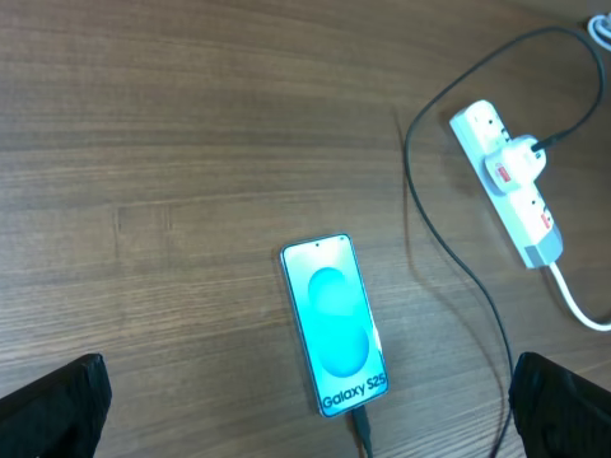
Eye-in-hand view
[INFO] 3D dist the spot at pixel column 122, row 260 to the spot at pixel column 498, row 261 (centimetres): 39.3
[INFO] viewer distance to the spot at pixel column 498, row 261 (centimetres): 46.9
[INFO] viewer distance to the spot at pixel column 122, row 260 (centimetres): 30.1
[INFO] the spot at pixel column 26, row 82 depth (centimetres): 29.8
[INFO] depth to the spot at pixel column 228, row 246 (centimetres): 33.7
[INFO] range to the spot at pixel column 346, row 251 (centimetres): 37.3
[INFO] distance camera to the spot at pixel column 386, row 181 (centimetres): 42.2
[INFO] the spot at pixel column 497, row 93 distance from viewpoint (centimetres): 53.3
